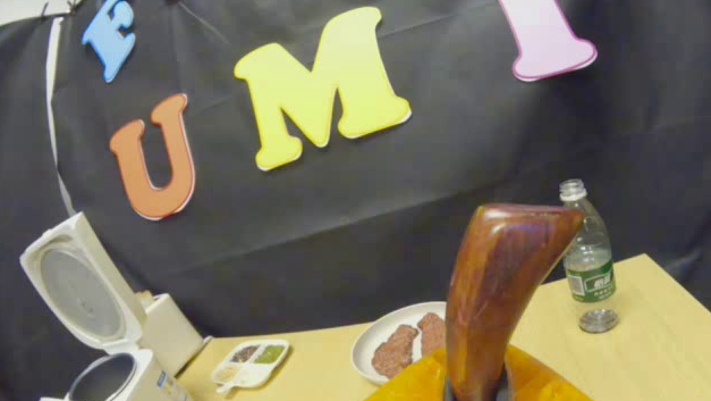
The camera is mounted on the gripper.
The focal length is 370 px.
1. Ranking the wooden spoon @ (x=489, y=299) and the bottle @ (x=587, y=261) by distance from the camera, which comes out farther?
The bottle
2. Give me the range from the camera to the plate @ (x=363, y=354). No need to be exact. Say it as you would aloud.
Fifty-three centimetres
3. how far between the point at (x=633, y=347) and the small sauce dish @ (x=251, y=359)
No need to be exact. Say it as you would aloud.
Sixty-six centimetres
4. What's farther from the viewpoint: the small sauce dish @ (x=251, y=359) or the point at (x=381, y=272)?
The point at (x=381, y=272)
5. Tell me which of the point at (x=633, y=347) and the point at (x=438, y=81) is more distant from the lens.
The point at (x=438, y=81)
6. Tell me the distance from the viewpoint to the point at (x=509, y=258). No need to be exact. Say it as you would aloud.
Eight centimetres
